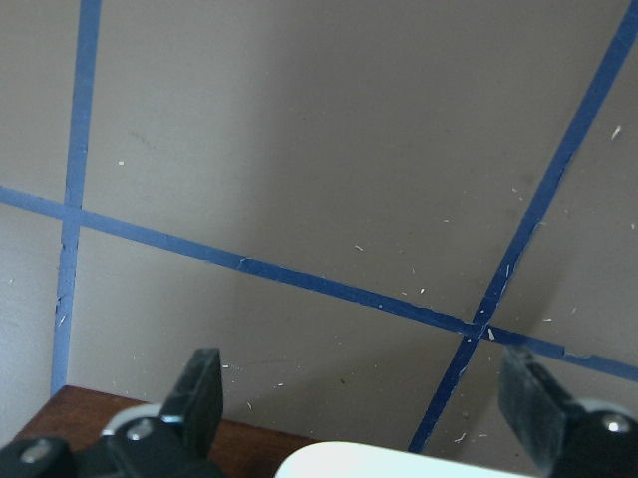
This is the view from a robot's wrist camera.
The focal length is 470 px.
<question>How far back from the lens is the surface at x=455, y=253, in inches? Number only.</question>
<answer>10.0</answer>
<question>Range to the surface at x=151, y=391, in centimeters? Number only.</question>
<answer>30.4</answer>
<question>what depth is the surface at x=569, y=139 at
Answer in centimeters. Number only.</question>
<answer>22.8</answer>
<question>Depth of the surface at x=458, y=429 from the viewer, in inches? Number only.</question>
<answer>11.8</answer>
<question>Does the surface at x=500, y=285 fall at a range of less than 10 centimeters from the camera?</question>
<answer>no</answer>
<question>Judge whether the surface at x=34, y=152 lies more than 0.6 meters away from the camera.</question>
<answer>no</answer>
